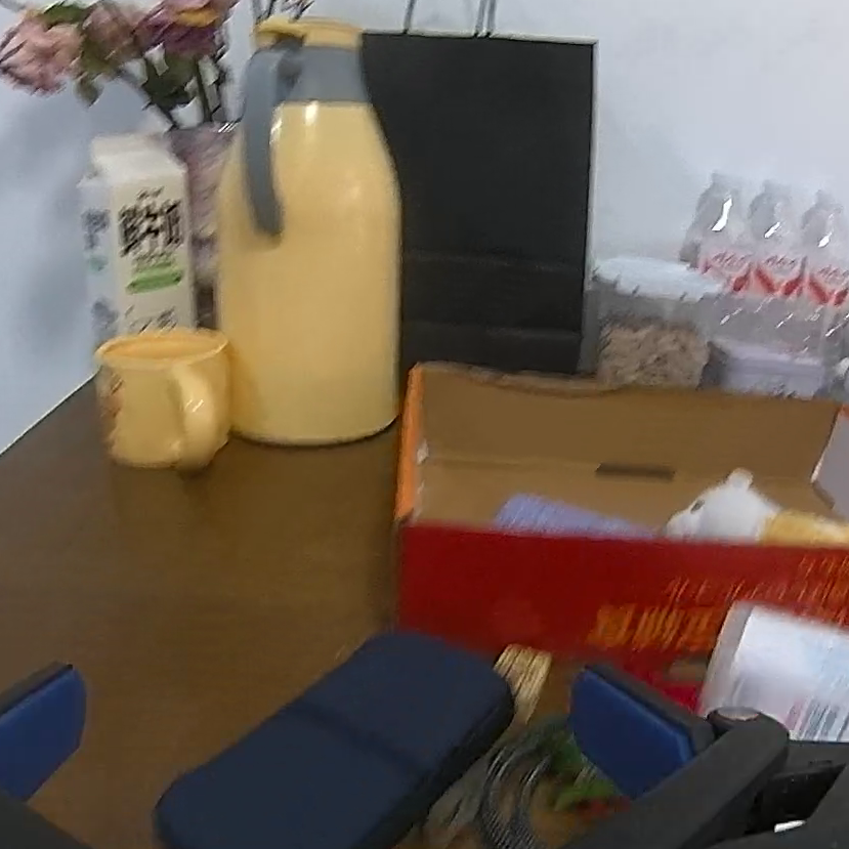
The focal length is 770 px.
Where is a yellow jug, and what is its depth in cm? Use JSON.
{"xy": [309, 219], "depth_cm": 50.2}
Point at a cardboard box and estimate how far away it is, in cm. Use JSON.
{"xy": [633, 602], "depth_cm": 30.7}
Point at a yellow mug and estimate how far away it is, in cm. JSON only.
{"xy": [161, 385], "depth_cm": 50.3}
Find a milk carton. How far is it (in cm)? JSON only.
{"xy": [138, 242], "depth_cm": 59.6}
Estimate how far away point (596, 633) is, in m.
0.318
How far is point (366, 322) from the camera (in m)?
0.549
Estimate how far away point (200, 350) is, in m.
0.561
